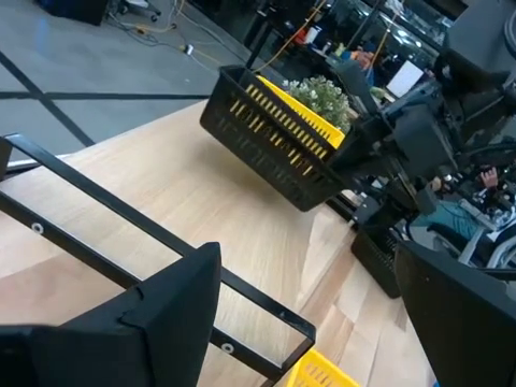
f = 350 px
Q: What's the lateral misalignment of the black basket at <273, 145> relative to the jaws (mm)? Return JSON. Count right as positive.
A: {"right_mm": -14}
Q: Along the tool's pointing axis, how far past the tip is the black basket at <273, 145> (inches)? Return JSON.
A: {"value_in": 9.1}
